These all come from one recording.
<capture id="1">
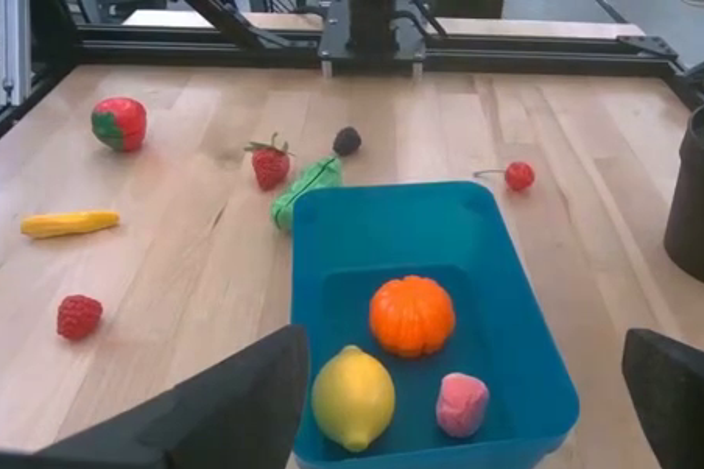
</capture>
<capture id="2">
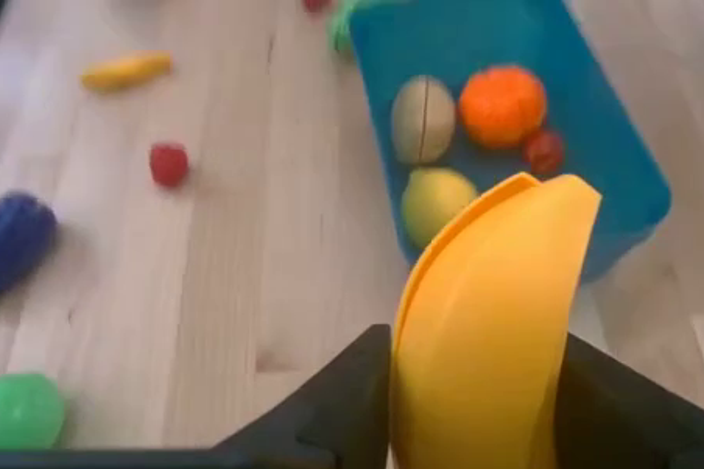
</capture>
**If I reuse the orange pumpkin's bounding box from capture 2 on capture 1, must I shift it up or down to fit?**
down

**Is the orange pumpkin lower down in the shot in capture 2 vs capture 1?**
no

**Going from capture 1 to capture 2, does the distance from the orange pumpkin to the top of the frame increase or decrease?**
decrease

